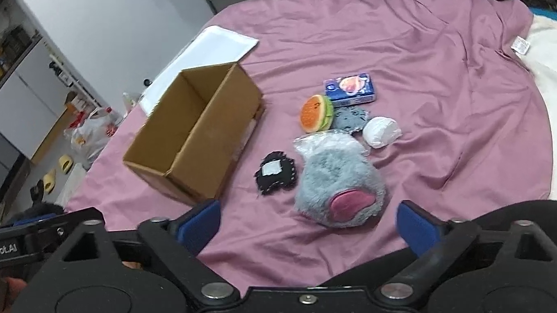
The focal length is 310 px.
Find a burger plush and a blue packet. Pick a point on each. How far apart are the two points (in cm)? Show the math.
Burger plush: pixel (315, 113), depth ≈ 40.9 cm
Blue packet: pixel (350, 87), depth ≈ 44.3 cm
Offset in the image plane ≈ 6.5 cm
Depth offset = 44.3 - 40.9 = 3.4 cm
Total distance = sqrt(offset in the image plane^2 + depth offset^2) = sqrt(6.5^2 + 3.4^2) = 7.3 cm
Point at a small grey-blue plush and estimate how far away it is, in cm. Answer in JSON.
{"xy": [350, 117], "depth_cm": 41.6}
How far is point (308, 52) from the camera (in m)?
0.573
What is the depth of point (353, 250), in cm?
31.4
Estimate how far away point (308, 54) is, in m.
0.568
